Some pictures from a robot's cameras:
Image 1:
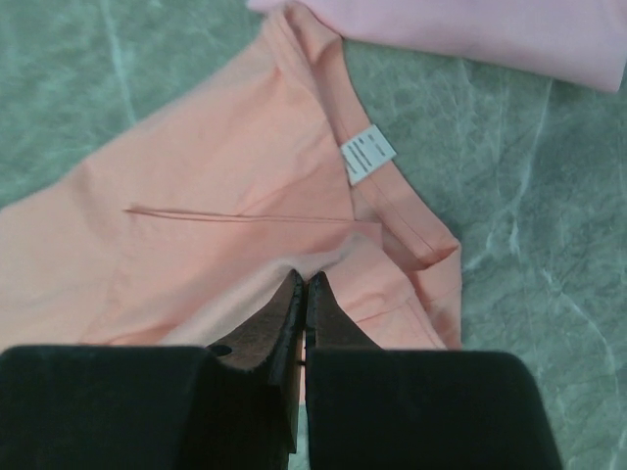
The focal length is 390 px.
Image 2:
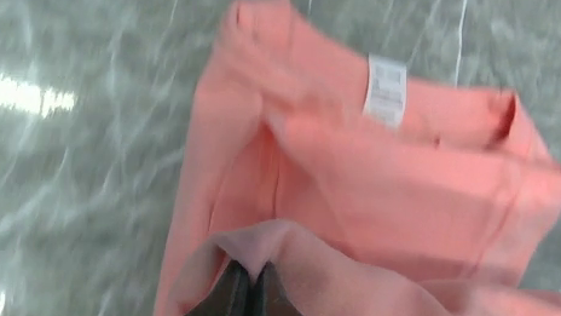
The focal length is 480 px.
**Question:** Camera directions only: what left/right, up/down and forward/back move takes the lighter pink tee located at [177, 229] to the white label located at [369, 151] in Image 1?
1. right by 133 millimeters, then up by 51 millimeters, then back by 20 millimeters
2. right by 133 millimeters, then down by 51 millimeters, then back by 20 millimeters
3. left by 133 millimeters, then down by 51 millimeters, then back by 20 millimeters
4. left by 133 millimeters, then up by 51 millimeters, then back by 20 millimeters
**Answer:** 1

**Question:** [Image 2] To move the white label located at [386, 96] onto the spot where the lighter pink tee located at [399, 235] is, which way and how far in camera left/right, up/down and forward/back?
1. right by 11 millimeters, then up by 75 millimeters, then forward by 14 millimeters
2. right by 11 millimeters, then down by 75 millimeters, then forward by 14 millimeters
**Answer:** 2

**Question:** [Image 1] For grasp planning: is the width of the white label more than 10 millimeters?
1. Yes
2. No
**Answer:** 1

